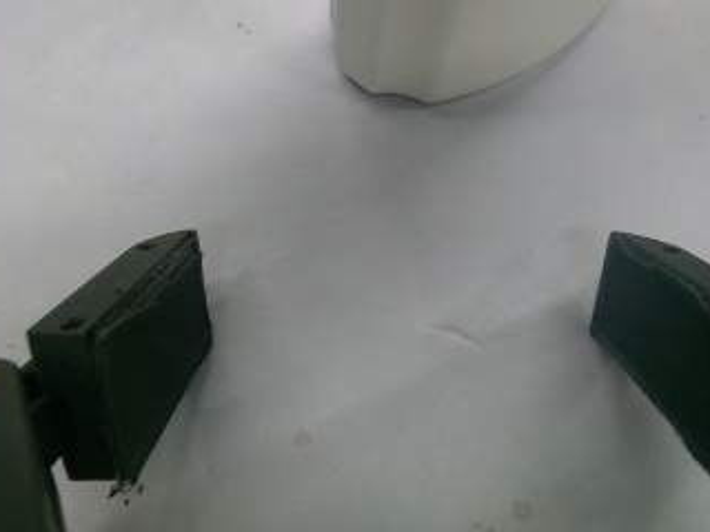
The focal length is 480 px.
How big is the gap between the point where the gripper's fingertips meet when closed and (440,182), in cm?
2.4

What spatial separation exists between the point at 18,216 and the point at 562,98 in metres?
0.140

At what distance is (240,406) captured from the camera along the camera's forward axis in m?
0.097

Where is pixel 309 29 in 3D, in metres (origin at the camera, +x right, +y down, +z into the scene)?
(-0.013, -0.068, 0.138)

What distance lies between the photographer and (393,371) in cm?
9.9

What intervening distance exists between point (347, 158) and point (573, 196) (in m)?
0.056

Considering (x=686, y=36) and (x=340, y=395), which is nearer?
(x=340, y=395)

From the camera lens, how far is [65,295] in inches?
4.21

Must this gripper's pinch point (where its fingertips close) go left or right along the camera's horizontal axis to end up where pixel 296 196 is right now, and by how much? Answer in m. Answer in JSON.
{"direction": "left", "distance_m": 0.028}

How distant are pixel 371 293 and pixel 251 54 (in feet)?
0.257

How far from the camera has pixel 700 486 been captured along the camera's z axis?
89mm

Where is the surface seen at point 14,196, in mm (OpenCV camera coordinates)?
(-82, -17, 117)

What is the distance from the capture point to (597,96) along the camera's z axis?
5.03 inches

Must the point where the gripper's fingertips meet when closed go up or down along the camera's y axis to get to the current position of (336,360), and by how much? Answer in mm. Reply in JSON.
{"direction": "down", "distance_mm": 18}

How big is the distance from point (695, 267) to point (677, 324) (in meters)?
0.011

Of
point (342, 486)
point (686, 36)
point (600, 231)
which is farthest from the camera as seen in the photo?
point (686, 36)

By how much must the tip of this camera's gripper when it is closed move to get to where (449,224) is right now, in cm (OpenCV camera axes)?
(0.9, -1.2, 0.2)

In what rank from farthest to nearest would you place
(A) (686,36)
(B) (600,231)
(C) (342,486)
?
(A) (686,36) → (B) (600,231) → (C) (342,486)

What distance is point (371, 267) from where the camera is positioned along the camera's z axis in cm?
10.9

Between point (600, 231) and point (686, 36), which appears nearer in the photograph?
point (600, 231)

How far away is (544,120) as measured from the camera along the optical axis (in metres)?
0.125

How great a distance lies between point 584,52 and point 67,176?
5.59 inches

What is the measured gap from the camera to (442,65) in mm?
114

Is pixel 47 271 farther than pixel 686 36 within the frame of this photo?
No

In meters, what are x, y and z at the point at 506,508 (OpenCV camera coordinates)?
(0.029, 0.046, 0.089)

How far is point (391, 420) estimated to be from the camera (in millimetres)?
96

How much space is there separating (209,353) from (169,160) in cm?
5.1
